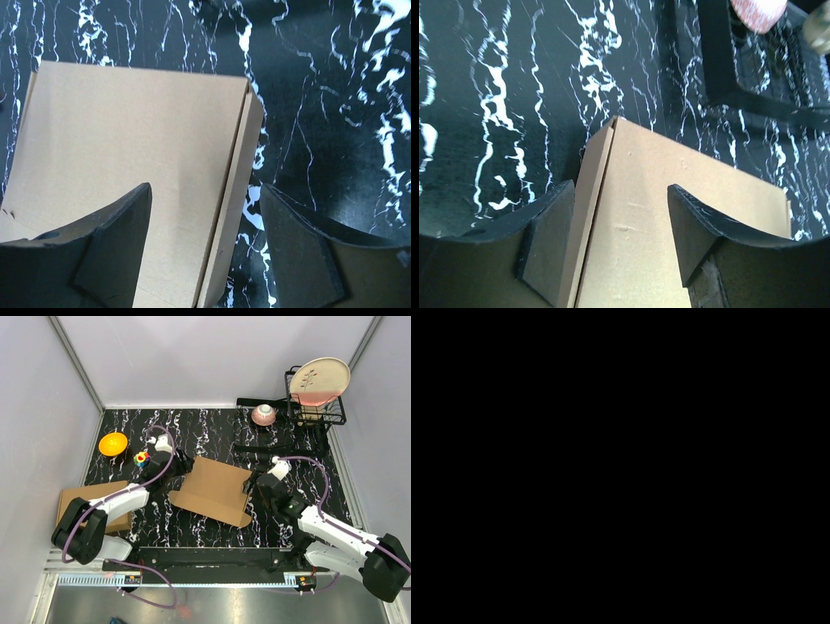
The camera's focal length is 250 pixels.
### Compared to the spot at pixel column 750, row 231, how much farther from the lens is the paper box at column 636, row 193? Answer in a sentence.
Compared with the spot at pixel column 750, row 231, the paper box at column 636, row 193 is farther from the lens by 13.3 cm.

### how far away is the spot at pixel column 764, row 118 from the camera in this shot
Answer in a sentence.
The depth at the spot at pixel column 764, row 118 is 43.8 cm.

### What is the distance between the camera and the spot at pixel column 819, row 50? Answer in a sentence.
The distance from the camera to the spot at pixel column 819, row 50 is 50.1 cm.

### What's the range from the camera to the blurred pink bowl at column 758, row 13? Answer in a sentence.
The picture puts the blurred pink bowl at column 758, row 13 at a depth of 40.6 cm.

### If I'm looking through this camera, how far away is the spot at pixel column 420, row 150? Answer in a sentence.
Along the camera's viewing axis, the spot at pixel column 420, row 150 is 19.7 cm out.

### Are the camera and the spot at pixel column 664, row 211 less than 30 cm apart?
Yes

